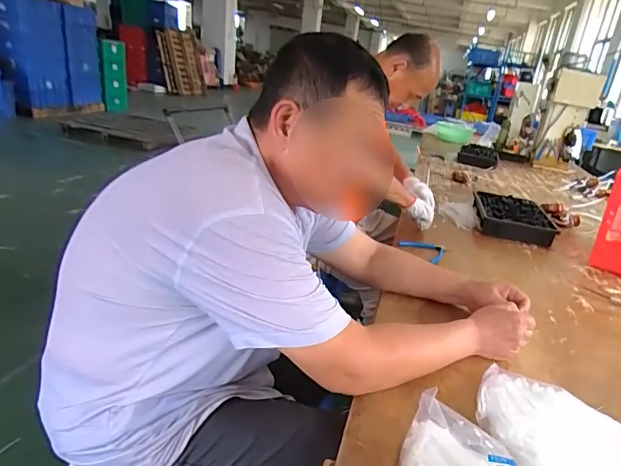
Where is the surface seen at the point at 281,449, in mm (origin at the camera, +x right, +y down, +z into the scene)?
(-46, 363, 747)

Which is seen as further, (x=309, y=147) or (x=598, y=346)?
(x=598, y=346)

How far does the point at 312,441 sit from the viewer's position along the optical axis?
0.757m

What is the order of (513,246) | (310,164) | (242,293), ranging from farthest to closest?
(513,246) > (310,164) > (242,293)

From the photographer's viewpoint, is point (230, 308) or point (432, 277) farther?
point (432, 277)

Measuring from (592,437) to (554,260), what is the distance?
0.807 m

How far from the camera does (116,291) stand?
672mm

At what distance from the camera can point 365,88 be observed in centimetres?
62.6

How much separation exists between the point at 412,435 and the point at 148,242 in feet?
1.378

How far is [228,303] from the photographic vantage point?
1.987ft

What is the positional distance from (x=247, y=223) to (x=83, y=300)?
11.67 inches

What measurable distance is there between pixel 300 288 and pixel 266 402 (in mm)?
334

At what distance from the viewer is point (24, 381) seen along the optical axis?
5.359ft

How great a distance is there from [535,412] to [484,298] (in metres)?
0.295

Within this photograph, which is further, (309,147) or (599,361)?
(599,361)

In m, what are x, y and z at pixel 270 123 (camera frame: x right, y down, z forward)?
(-0.052, -0.151, 0.655)

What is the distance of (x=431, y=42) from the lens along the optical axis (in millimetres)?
1274

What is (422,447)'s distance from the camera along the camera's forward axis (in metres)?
0.495

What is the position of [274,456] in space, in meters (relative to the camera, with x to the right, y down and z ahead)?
(-0.059, 0.373, 0.745)

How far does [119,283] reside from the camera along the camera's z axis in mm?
668

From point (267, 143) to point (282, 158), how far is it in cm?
3.2

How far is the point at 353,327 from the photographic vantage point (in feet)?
1.981

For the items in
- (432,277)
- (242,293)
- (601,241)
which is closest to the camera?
(242,293)
